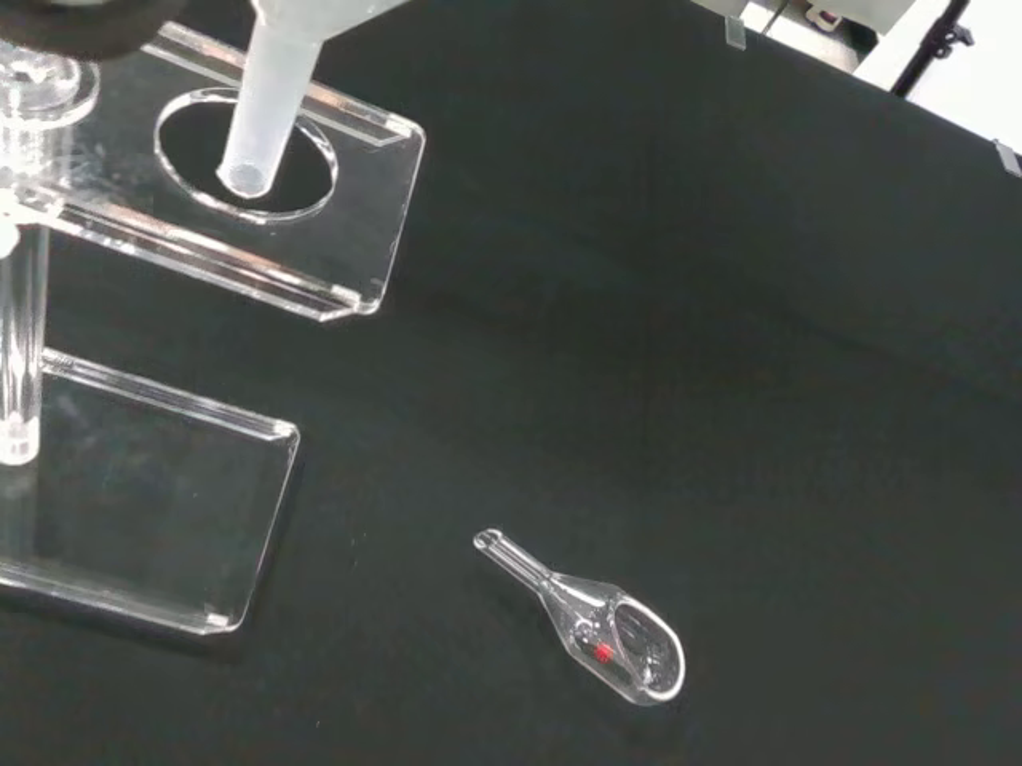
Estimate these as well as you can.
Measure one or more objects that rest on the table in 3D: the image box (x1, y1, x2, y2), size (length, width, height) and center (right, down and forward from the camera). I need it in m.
1. clear glass weighing funnel: [474, 530, 685, 705]; [0.105, 0.029, 0.024]; [0.029, 0.100, 0.422] m

